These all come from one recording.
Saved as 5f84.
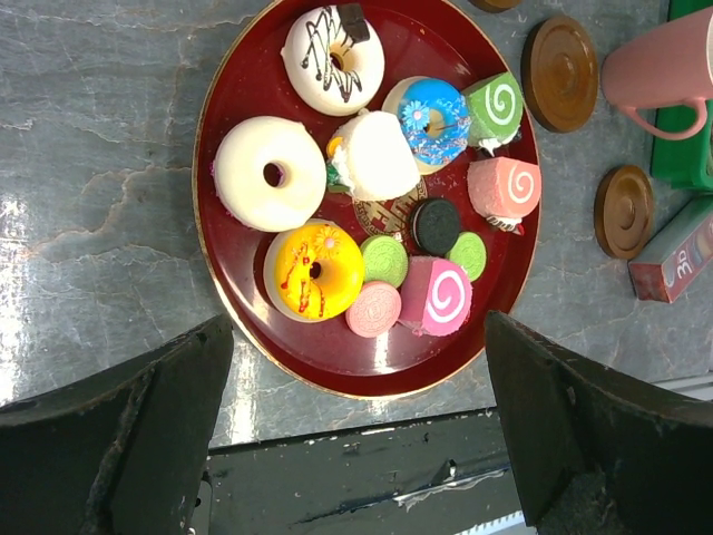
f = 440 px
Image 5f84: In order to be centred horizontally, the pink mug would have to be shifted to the left.
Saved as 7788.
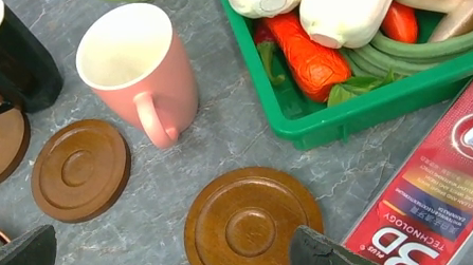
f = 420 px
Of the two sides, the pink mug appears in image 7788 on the left.
